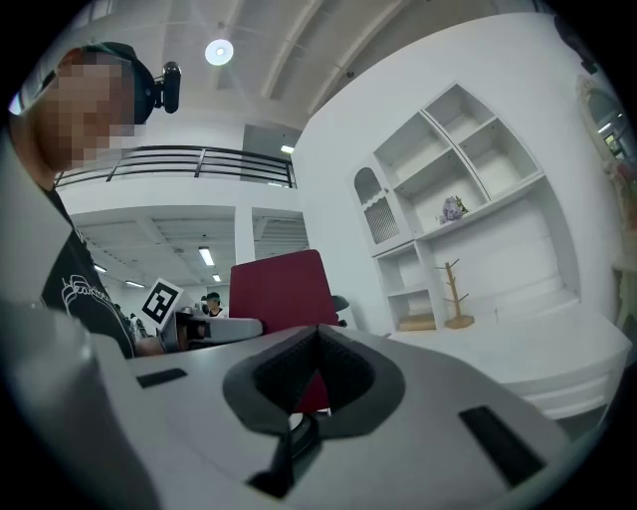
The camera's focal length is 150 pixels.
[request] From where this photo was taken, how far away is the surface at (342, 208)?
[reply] about 146.4 cm
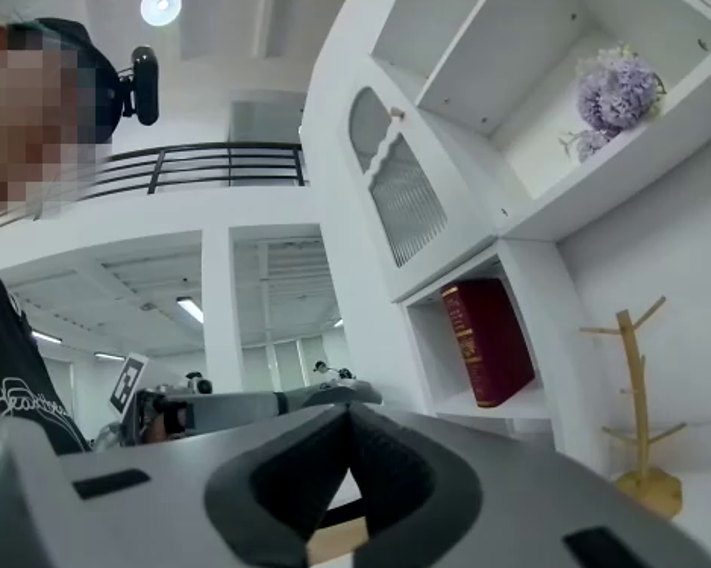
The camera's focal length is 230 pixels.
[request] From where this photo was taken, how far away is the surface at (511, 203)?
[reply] about 35.0 cm
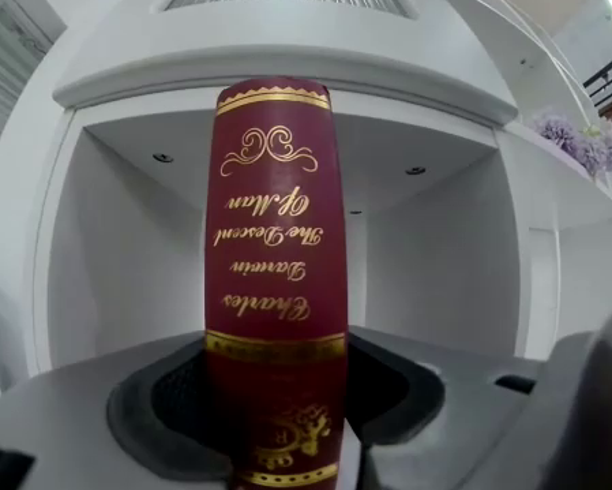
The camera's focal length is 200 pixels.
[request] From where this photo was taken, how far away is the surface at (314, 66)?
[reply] about 7.5 cm
